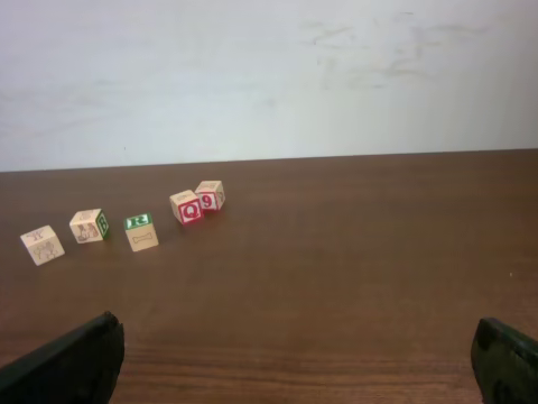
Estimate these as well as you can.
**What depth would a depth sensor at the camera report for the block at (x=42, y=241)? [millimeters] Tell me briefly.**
That's 405 mm.

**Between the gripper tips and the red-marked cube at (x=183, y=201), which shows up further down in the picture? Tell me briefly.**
In the picture, the gripper tips appear further down.

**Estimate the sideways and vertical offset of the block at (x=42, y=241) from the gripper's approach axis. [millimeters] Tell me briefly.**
Move 288 mm left and 139 mm down.

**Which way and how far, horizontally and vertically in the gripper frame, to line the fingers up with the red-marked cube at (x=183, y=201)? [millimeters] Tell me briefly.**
Move the gripper 145 mm left and 120 mm down.

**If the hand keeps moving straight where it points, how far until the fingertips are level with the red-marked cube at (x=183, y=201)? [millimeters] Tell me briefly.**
Around 343 mm forward.

